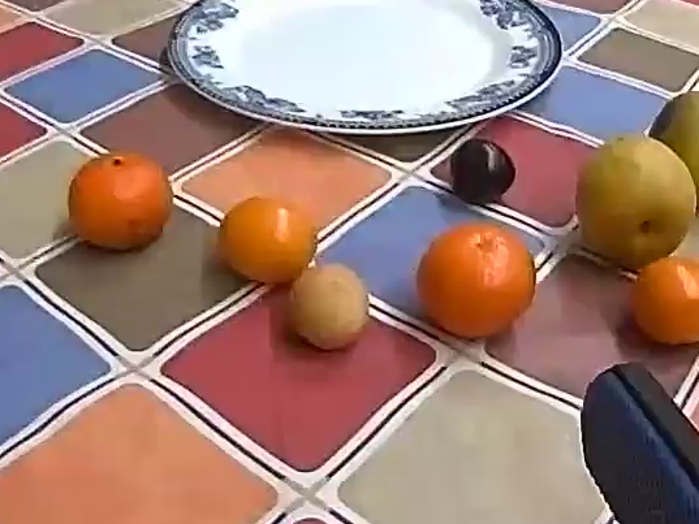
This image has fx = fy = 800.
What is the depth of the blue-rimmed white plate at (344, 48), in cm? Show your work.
Actual size ~ 21.6 cm
Edge pixels: (168, 46), (560, 46)
Apparent size = 560 - 168 = 392 px
Distance = focal length * actual size / apparent size = 800 * 21.6 / 392 = 44.1 cm
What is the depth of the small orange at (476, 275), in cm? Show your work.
Actual size ~ 3.8 cm
Edge pixels: (476, 222), (476, 338)
Apparent size = 338 - 222 = 116 px
Distance = focal length * actual size / apparent size = 800 * 3.8 / 116 = 26.2 cm
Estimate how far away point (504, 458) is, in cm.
21.7
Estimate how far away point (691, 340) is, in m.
0.237
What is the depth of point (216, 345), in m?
0.265
